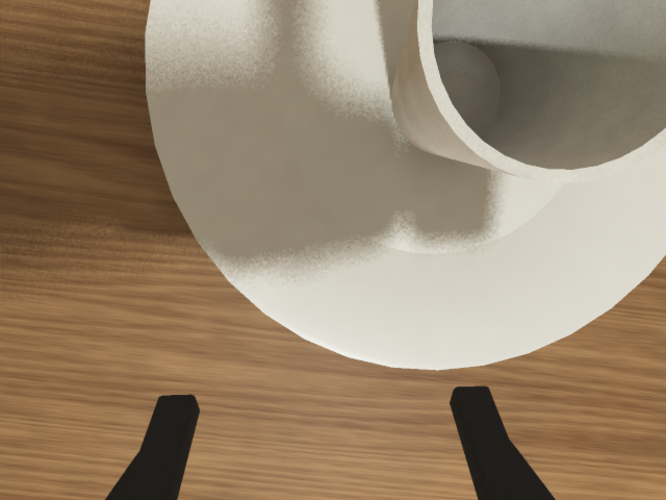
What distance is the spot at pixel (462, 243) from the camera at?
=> Maybe 7.1 inches.
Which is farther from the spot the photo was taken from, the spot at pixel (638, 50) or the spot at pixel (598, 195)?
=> The spot at pixel (598, 195) is the farther one.
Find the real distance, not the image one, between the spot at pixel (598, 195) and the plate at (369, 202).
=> Roughly 3.9 inches.
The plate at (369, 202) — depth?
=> Close to 6.9 inches.
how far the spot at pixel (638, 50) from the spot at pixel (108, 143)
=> It's about 7.4 inches.
